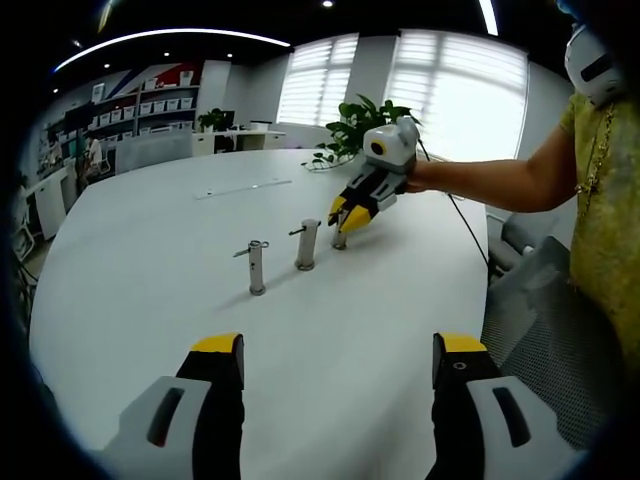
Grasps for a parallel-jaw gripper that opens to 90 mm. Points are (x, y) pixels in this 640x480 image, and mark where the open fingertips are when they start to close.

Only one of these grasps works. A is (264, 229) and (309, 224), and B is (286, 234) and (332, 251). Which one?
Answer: B

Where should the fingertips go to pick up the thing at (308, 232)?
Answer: [[277, 249], [326, 241]]

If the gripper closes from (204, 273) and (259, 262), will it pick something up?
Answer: No

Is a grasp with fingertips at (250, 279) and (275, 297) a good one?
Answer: No

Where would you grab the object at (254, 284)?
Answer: [[243, 261], [264, 277]]

